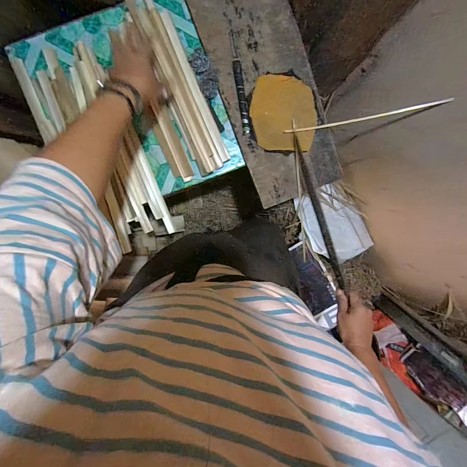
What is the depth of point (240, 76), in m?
0.56
